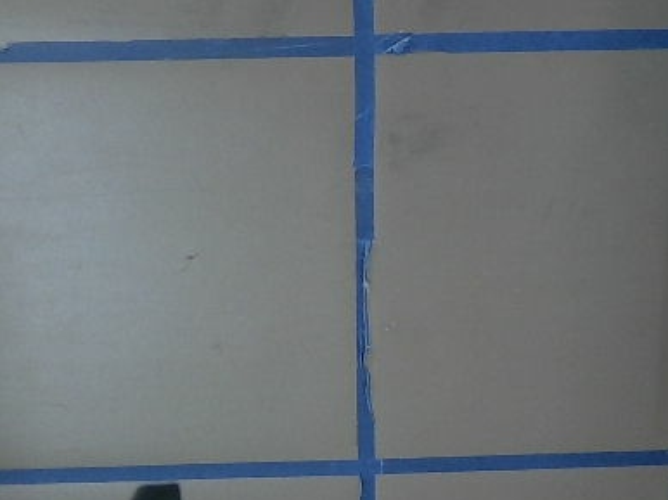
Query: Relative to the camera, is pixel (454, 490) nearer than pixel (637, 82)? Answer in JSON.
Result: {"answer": false}
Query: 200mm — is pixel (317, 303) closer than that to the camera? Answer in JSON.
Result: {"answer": false}
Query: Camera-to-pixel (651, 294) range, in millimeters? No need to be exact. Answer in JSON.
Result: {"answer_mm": 439}
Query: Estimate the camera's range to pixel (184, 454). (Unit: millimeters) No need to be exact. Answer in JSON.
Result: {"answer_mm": 473}
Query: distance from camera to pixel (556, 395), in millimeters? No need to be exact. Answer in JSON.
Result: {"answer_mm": 459}
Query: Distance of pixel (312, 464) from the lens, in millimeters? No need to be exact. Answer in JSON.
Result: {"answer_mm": 475}
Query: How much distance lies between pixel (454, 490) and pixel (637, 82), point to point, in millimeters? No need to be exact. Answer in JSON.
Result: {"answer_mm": 254}
